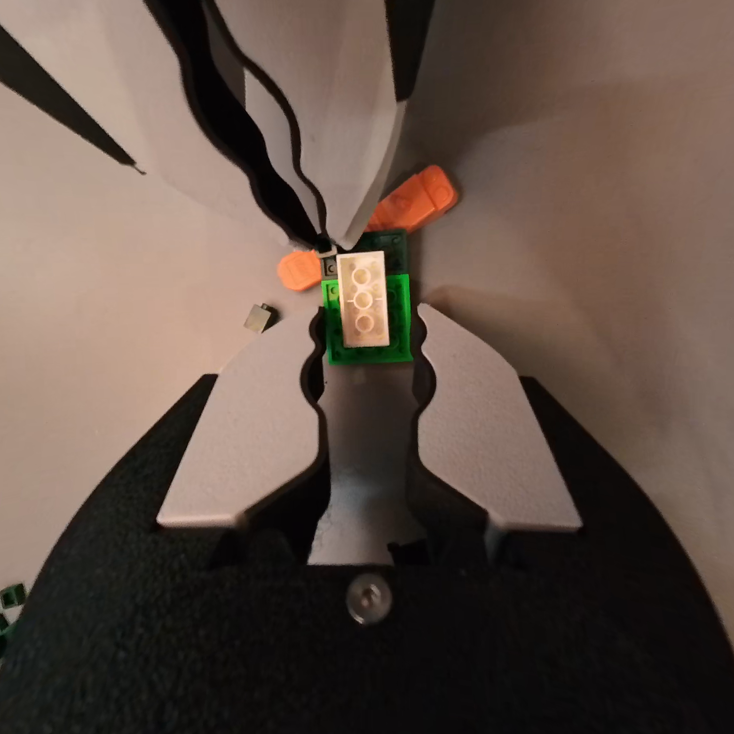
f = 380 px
dist the white table at (646, 274) to the white brick at (362, 298) (mm) = 104
distance camera to the dark green plate at (397, 247) (mm) = 136
deeper object, the white table at (646, 274) vs the surface at (269, 223) = white table at (646, 274)
depth to the surface at (258, 62) (mm) = 63
distance from camera to the white brick at (362, 298) (mm) = 131
the loose small grey brick at (261, 317) distance from viewpoint (mm) = 144
